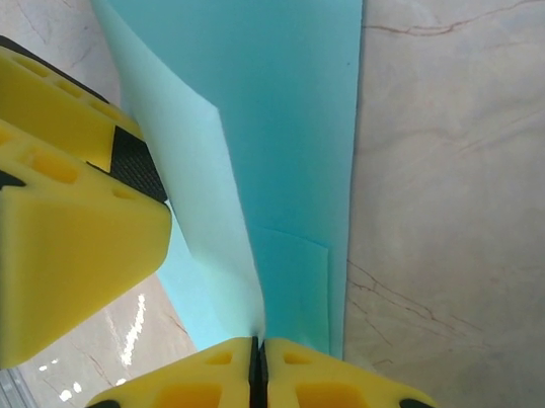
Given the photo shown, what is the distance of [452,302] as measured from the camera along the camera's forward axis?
79mm

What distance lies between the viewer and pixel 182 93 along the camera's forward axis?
118 millimetres

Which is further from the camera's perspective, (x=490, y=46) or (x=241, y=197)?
(x=241, y=197)

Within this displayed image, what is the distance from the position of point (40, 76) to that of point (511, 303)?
0.136 m

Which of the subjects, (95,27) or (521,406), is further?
(95,27)

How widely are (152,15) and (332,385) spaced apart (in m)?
0.115

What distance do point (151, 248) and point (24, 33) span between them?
0.167m

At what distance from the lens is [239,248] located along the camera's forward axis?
11.2 centimetres

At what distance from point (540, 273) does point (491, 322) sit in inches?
0.49

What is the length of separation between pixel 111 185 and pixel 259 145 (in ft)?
0.125

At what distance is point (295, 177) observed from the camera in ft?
0.316

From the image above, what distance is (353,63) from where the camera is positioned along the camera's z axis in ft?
0.278

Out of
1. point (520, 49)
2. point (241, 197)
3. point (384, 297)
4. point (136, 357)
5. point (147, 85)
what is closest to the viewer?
point (520, 49)

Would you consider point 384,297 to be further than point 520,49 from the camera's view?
Yes

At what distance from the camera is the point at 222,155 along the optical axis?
11.1 cm

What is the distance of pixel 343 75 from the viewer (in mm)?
86

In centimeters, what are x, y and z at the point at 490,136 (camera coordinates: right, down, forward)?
(3.8, -1.2, 7.1)

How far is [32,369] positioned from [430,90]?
27.8 cm

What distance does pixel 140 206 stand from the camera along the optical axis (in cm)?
8.3

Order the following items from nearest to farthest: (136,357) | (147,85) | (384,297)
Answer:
(384,297) → (147,85) → (136,357)

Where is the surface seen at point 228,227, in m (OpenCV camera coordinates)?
(-0.013, 0.007, 0.114)

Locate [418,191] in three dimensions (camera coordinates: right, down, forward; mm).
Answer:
(29, -2, 80)

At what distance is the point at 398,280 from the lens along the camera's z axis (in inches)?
3.35
